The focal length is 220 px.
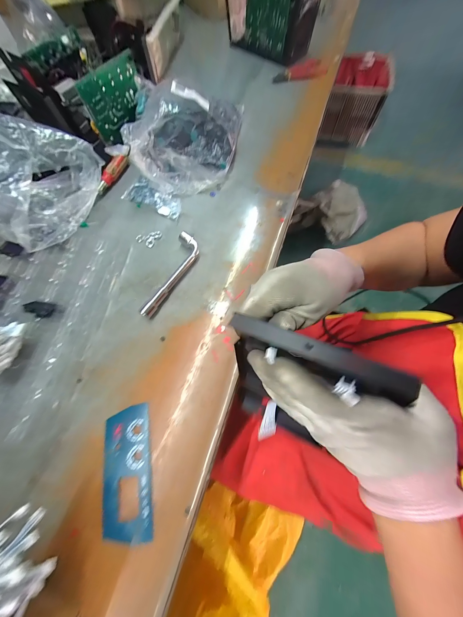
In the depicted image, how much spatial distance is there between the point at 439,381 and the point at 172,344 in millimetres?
308

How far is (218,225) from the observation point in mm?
419

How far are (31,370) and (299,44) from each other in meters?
1.023

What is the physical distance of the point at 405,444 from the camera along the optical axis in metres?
0.153

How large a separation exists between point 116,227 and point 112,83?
279 mm

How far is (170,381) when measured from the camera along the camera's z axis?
0.321 m

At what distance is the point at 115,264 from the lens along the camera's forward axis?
15.53 inches

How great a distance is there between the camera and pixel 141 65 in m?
0.471

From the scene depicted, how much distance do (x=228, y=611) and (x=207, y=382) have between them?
590 mm

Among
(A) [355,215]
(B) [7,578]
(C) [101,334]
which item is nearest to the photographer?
(B) [7,578]

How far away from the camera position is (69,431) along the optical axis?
29.8cm

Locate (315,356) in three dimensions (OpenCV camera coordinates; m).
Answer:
(0.056, 0.032, 0.151)

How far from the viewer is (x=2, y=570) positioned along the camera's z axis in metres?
0.174

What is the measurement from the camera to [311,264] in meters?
0.224

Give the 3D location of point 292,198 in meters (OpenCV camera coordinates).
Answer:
(0.120, -0.214, 0.438)

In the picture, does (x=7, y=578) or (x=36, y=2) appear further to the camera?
(x=36, y=2)

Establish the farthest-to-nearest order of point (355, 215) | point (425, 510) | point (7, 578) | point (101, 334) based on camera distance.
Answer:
point (355, 215) → point (101, 334) → point (7, 578) → point (425, 510)

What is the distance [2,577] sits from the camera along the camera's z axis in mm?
172

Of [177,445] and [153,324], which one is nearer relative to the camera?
[177,445]

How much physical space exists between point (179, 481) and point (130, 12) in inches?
37.99

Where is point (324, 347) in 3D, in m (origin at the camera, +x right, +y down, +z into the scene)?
(0.063, 0.027, 0.153)

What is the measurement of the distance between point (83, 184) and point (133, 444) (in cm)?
43.5
